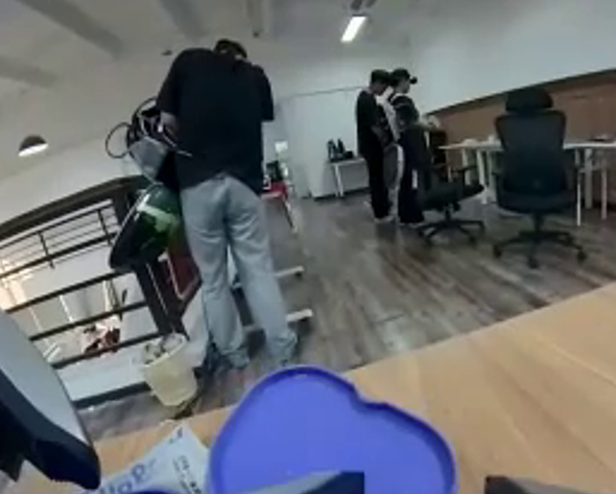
Query: At what distance from the camera does point (343,207) appear? (Unit: m)
Result: Approximately 5.59 metres
Query: Distance from camera: which is greater, point (260,80) or point (348,202)?
Result: Point (348,202)
Query: depth from camera for point (296,176)
(Unit: m)
Result: Approximately 6.58 metres
Query: Could you figure out which of point (248,327) and point (291,159) is farther away?
Result: Point (291,159)
Query: From this vantage point, how far off is point (370,1)? (Unit: m)
Result: Approximately 4.26 metres
Query: Based on this photo, what's the distance between point (343,207) and point (296,176)? (Unit: m)
Result: Approximately 1.41 metres
